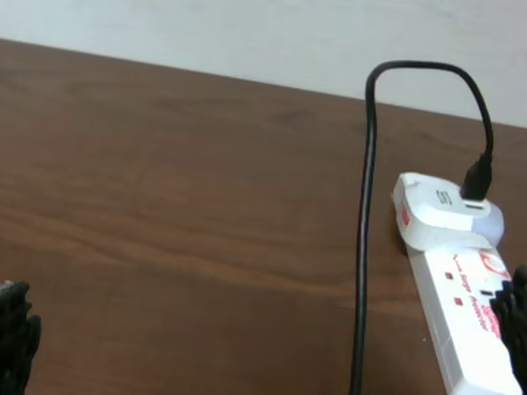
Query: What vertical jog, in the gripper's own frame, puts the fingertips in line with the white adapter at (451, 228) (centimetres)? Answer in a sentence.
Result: In gripper coordinates, the vertical correction needed to align with the white adapter at (451, 228) is 11.6 cm down.
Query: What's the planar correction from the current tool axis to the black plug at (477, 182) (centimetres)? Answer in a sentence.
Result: To center the black plug at (477, 182) on the tool axis, the gripper moves 16.1 cm right and 9.5 cm down.
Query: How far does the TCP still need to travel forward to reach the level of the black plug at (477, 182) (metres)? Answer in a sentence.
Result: The forward offset of the black plug at (477, 182) from the gripper's fingertips along the approach axis is 0.230 m.
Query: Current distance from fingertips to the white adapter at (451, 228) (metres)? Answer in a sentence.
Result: The gap between the jaw tips and the white adapter at (451, 228) is about 0.271 m.
